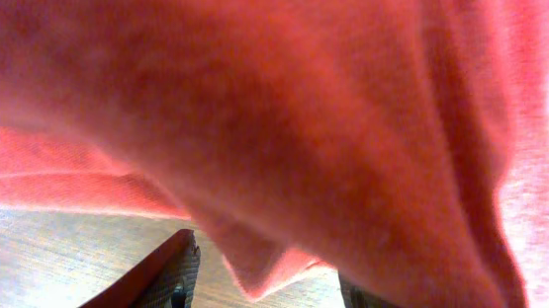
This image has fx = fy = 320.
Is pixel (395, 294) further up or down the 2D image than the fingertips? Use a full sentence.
In the 2D image, pixel (395, 294) appears further down.

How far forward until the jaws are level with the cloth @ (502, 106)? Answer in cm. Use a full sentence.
The along-axis distance from the fingertips to the cloth works out to 1.5 cm.

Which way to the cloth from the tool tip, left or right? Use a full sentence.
To reach the cloth, the hand has to go right.

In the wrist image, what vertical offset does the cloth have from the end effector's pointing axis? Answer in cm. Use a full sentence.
The tool-frame vertical offset from the gripper line to the cloth comes out to 3.9 cm up.

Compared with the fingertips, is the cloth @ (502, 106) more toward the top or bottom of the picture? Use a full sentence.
The cloth @ (502, 106) is nearer the top of the picture than the fingertips.

